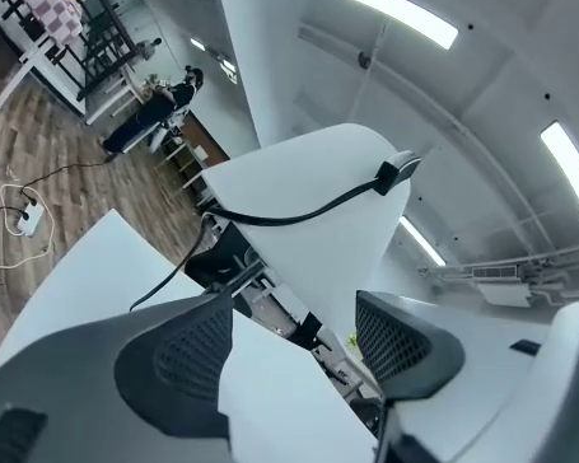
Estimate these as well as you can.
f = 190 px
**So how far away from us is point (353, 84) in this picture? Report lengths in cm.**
245.9 cm

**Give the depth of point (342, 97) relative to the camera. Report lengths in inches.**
111.1 in

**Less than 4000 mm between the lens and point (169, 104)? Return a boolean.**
true

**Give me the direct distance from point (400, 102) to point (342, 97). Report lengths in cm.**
111.0 cm

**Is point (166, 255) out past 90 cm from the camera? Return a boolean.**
true

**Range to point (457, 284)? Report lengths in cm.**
351.8 cm

